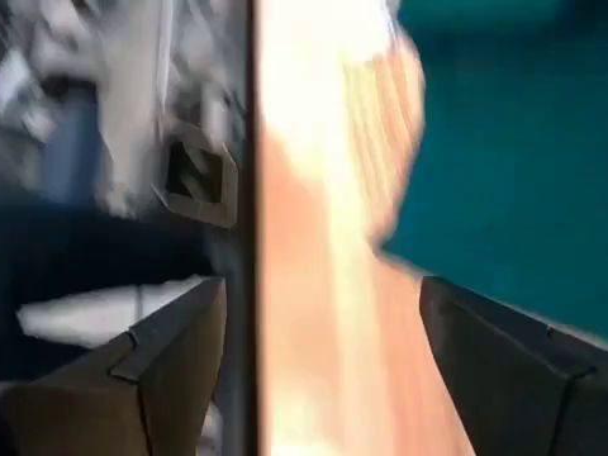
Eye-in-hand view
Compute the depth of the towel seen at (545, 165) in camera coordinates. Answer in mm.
135 mm
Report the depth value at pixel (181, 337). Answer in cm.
7.1 cm
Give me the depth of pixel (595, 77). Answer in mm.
132 mm
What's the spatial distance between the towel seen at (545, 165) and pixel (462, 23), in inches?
2.7 in
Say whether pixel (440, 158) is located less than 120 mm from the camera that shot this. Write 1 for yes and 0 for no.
0
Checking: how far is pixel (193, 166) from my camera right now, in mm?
211 mm
